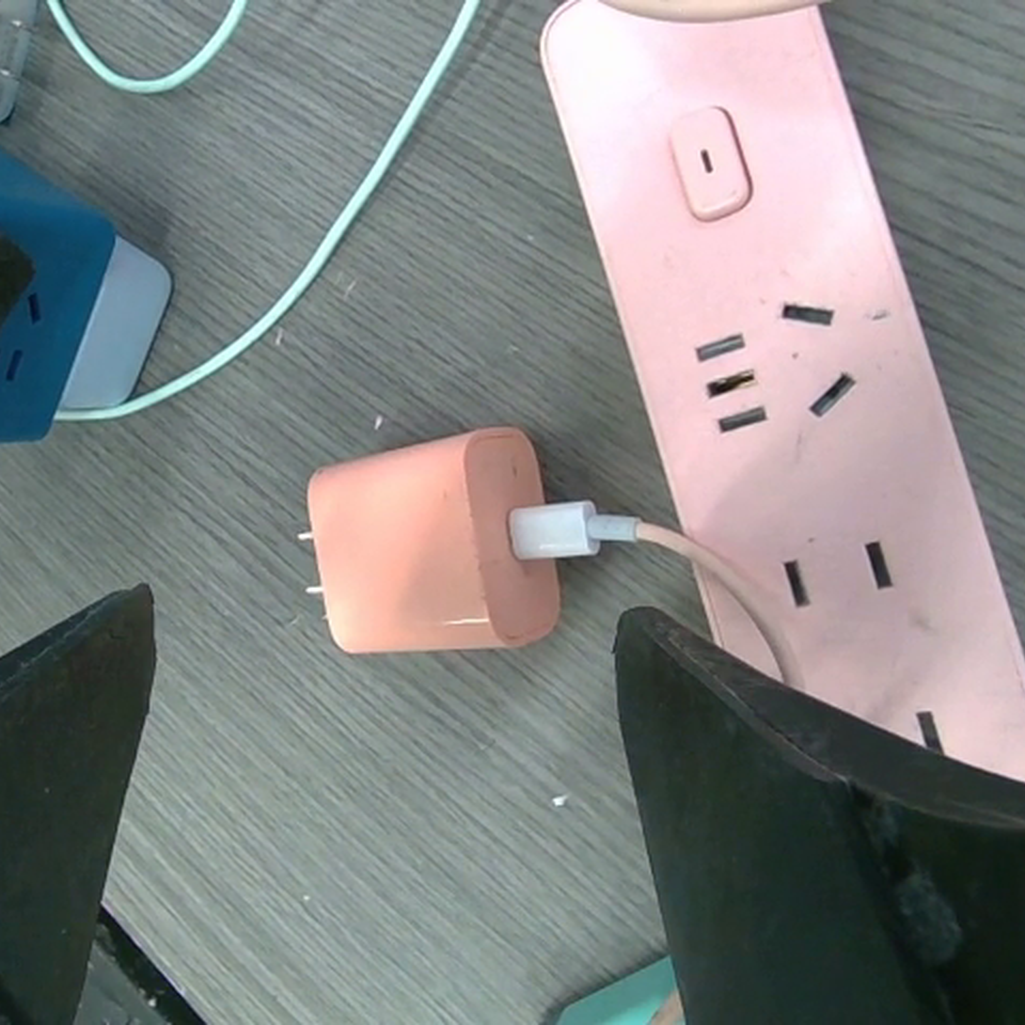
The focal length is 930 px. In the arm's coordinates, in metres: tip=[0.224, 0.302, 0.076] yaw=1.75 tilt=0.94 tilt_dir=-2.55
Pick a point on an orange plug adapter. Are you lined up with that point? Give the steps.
Orange plug adapter: at (430, 588)
Going straight down, the gripper lands at: (457, 598)
Offset right in the image ≈ -0.007 m
Offset up in the image ≈ 0.001 m
Image right, in the arm's axes = (cos(yaw), sin(yaw)) = (cos(1.75), sin(1.75)) = (-0.178, 0.984)
Image up, in the arm's axes = (-sin(yaw), cos(yaw)) = (-0.984, -0.178)
Move = offset right · image right + offset up · image up = -0.007 · (-0.178, 0.984) + 0.001 · (-0.984, -0.178) = (0.000, -0.007) m
Goal = tip + move = (0.224, 0.302) + (0.000, -0.007) = (0.224, 0.295) m
Length of the move = √(0.000² + (-0.007)²) = 0.007 m
Lined up (within 0.02 m)? 0.007 < 0.02, so yes
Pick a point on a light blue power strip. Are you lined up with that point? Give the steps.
Light blue power strip: at (637, 987)
Going straight down, the gripper lands at: (457, 598)
Offset right in the image ≈ 0.029 m
Offset up in the image ≈ -0.081 m
Image right, in the arm's axes = (cos(yaw), sin(yaw)) = (cos(1.75), sin(1.75)) = (-0.178, 0.984)
Image up, in the arm's axes = (-sin(yaw), cos(yaw)) = (-0.984, -0.178)
Move = offset right · image right + offset up · image up = 0.029 · (-0.178, 0.984) + (-0.081) · (-0.984, -0.178) = (0.075, 0.043) m
Goal = tip + move = (0.224, 0.302) + (0.075, 0.043) = (0.299, 0.345) m
Length of the move = √(0.075² + 0.043²) = 0.086 m
Lined up (within 0.02 m)? 0.086 ≥ 0.02, so no
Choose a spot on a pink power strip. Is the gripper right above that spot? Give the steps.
Pink power strip: at (731, 197)
Going straight down, the gripper lands at: (457, 598)
Offset right in the image ≈ 0.047 m
Offset up in the image ≈ 0.069 m
Image right, in the arm's axes = (cos(yaw), sin(yaw)) = (cos(1.75), sin(1.75)) = (-0.178, 0.984)
Image up, in the arm's axes = (-sin(yaw), cos(yaw)) = (-0.984, -0.178)
Move = offset right · image right + offset up · image up = 0.047 · (-0.178, 0.984) + 0.069 · (-0.984, -0.178) = (-0.076, 0.034) m
Goal = tip + move = (0.224, 0.302) + (-0.076, 0.034) = (0.148, 0.336) m
Length of the move = √((-0.076)² + 0.034²) = 0.083 m
Lined up (within 0.02 m)? 0.083 ≥ 0.02, so no
